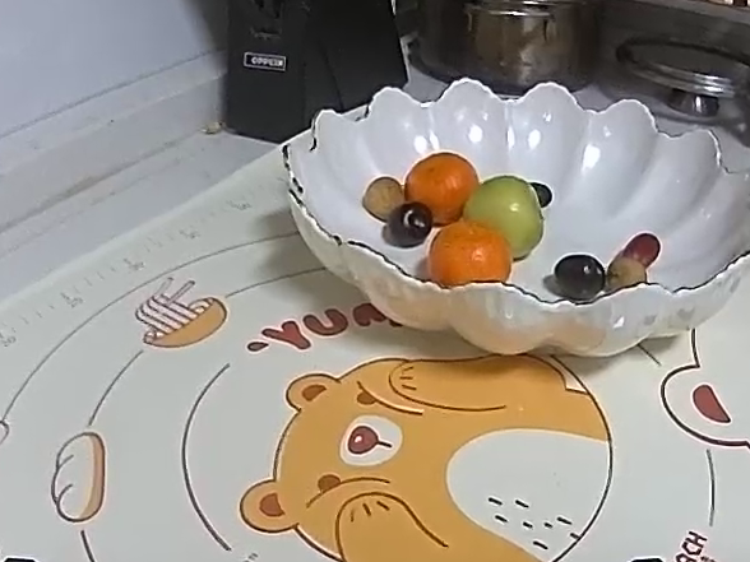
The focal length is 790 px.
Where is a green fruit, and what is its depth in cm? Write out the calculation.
Position in the image: (505, 212)
Edges: (477, 186), (541, 236)
Span in pixels = sqrt((541 - 477)^2 + (236 - 186)^2) = 81 px
Physical span ≈ 4.7 cm
Distance from the camera = focal length * physical span / span in pixels = 790 * 4.7 / 81 = 45.8 cm
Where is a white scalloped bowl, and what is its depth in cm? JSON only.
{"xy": [674, 216], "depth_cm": 47.0}
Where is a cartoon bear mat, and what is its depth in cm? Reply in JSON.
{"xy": [86, 459], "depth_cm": 34.9}
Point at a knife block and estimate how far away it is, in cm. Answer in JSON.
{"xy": [310, 1], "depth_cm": 56.3}
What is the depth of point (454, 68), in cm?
73.7
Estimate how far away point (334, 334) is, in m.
0.420
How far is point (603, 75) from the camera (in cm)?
77.5
